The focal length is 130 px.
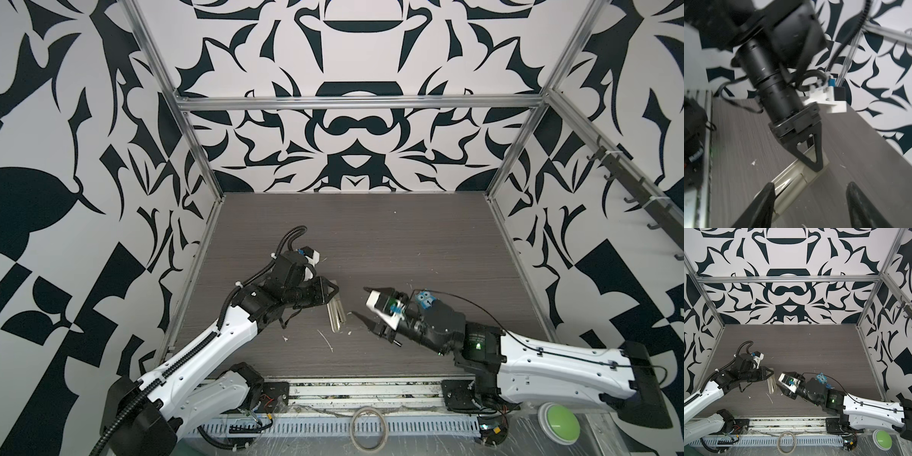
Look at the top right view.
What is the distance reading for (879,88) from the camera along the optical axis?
65.2cm

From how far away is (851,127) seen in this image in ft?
2.04

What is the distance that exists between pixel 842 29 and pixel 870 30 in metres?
0.14

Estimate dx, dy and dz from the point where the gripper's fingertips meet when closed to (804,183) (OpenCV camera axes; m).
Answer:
(0.001, 0.054, 0.110)

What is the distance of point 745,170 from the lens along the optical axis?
0.37 metres

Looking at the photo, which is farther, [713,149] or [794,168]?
[713,149]

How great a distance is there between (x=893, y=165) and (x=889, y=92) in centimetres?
33.5

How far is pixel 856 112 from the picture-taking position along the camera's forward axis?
74.2 centimetres

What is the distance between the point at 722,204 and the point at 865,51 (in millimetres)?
876

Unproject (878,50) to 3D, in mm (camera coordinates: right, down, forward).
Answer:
(433, -318, 645)

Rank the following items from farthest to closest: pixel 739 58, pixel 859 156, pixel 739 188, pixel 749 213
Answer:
1. pixel 859 156
2. pixel 739 188
3. pixel 739 58
4. pixel 749 213

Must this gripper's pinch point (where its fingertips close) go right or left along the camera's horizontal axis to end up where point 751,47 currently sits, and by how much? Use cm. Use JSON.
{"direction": "left", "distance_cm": 6.9}

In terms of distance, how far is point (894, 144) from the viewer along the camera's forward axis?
597 mm

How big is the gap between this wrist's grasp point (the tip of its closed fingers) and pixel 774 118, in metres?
0.11

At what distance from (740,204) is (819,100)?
0.29 meters

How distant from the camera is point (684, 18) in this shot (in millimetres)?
160

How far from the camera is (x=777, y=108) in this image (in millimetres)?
181

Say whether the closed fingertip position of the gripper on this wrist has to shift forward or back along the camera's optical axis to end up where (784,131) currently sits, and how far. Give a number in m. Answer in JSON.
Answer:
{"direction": "forward", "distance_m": 0.073}

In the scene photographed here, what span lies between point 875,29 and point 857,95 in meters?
0.34

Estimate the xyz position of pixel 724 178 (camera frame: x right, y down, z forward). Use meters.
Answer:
(-0.184, 0.156, 0.347)

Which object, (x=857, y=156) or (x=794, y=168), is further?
(x=857, y=156)

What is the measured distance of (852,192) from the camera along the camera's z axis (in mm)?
77

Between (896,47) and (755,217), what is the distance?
0.78 meters

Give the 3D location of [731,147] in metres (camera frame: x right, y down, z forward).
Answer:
(-0.200, 0.098, 0.418)

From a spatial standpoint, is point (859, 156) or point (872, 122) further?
point (872, 122)

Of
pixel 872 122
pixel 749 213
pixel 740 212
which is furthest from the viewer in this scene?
pixel 872 122

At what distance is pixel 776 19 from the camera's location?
6.06 inches
